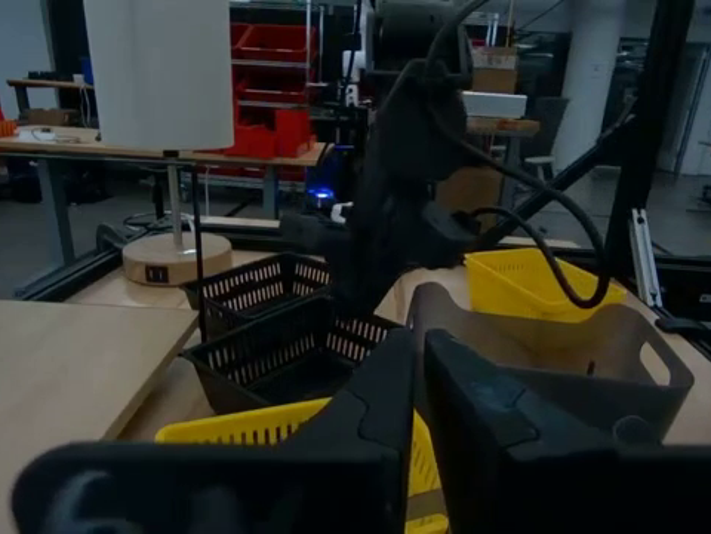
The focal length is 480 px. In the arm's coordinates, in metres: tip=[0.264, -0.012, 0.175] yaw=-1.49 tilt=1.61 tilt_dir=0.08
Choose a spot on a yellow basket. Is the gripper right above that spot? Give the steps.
Yellow basket: pixel (261, 427)
Going straight down, the gripper lands: below the image
Gap right in the image ~ -0.075 m
Gap up in the image ~ 0.159 m
Image right, in the arm's axes = (cos(yaw), sin(yaw)) = (cos(-1.49), sin(-1.49)) = (0.081, -0.997)
Image up, in the arm's axes = (-sin(yaw), cos(yaw)) = (0.997, 0.081)
Move = gap right * image right + gap up * image up = -0.075 * (0.081, -0.997) + 0.159 * (0.997, 0.081) = (0.152, 0.088) m
Goal = tip + move = (0.264, -0.012) + (0.152, 0.088) = (0.416, 0.076) m
Distance to move = sqrt(0.152**2 + 0.088**2) = 0.176 m
Lined up (within 0.02 m)? 0.176 >= 0.02, so no
